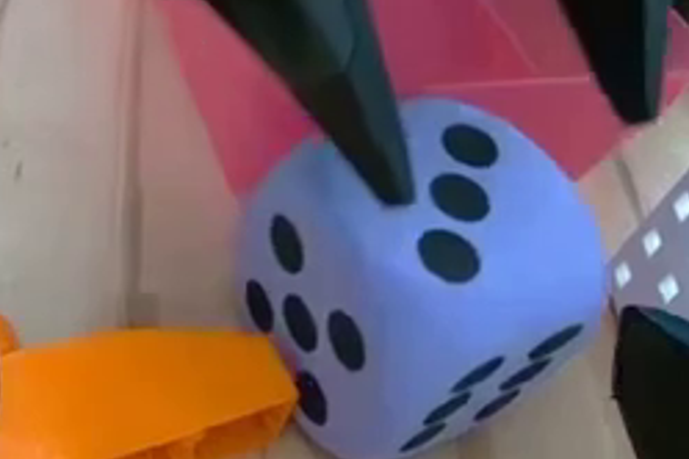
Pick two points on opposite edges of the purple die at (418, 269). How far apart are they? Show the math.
Real size ≈ 9.5 cm
Opposite edges: (276, 343), (574, 190)
Size in pixels = √((574 - 276)² + (343 - 190)²) = 335 px
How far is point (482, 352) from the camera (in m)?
0.23
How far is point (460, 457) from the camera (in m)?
0.28
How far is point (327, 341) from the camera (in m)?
0.25
